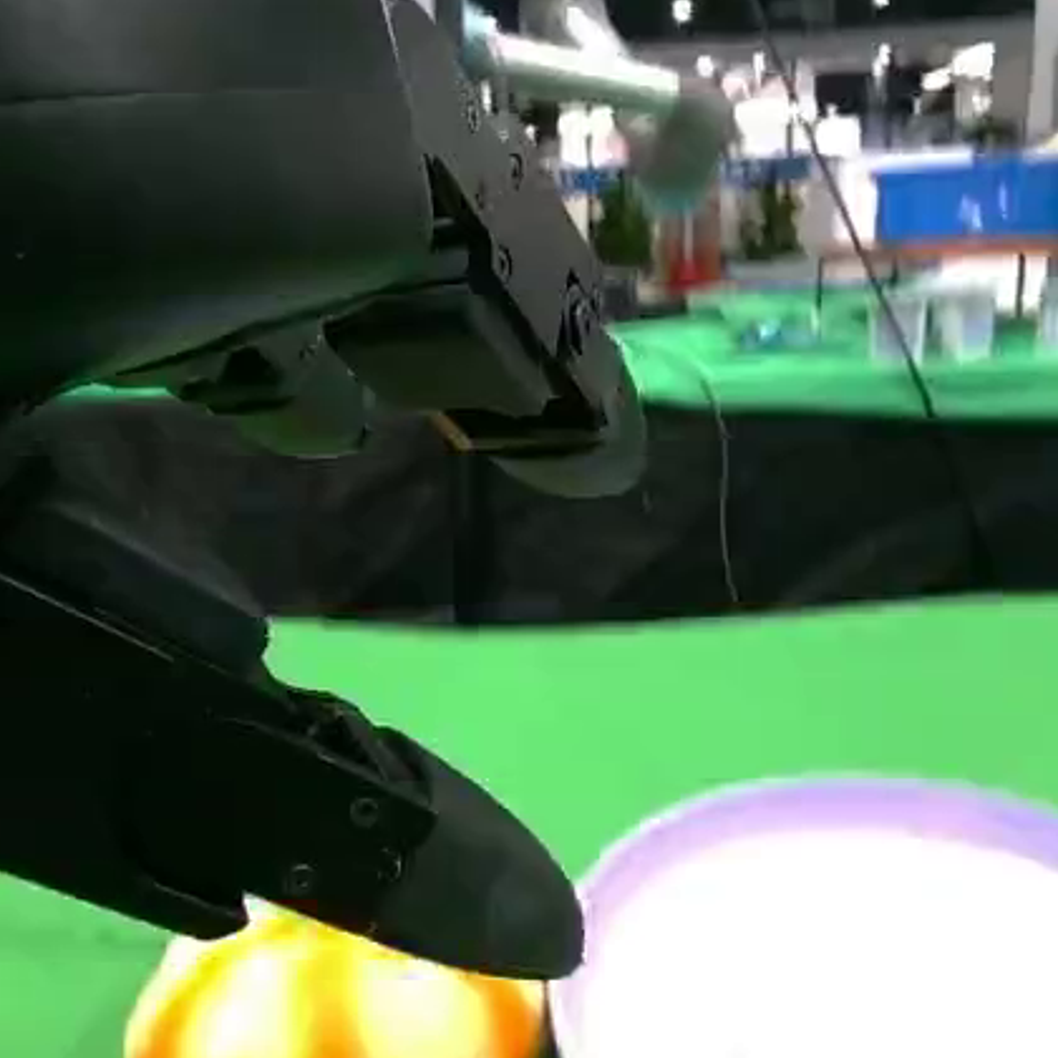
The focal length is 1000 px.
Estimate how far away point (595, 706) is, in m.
0.463
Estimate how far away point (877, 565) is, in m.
0.904
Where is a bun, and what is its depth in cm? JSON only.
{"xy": [326, 1041], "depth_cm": 21.4}
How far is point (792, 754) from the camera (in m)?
0.409
